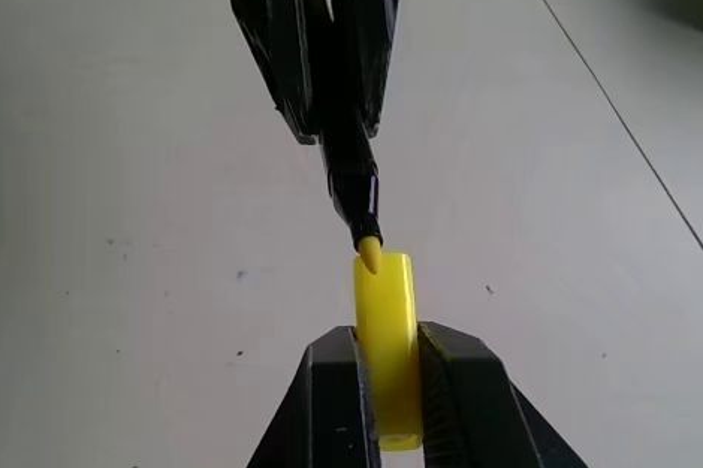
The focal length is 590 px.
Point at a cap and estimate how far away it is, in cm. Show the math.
Position in the image: (386, 349)
Opposite edges: (382, 253), (394, 450)
Size in the image = sqrt((394 - 382)^2 + (450 - 253)^2) = 197 px
Real size ≈ 3.2 cm
Depth = focal length * real size / size in the image = 590 * 3.2 / 197 = 9.6 cm
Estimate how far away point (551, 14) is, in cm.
35.5
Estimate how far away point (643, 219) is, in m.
0.270
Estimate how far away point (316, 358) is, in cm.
8.1
